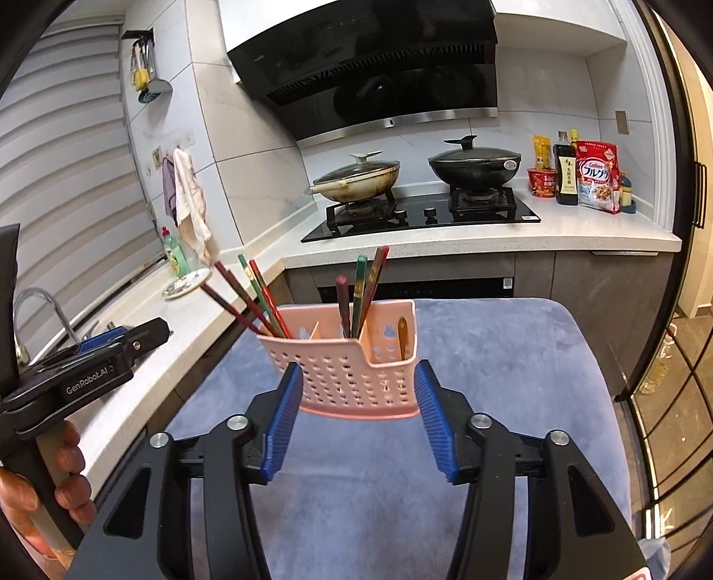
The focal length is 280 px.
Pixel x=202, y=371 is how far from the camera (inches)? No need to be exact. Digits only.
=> 21
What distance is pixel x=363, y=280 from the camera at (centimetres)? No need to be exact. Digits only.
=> 23
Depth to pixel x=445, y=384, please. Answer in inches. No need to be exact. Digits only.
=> 14
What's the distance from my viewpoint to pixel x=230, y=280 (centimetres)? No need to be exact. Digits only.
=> 29
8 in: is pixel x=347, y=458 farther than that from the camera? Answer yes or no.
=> yes
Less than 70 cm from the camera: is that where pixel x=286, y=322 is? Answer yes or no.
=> yes
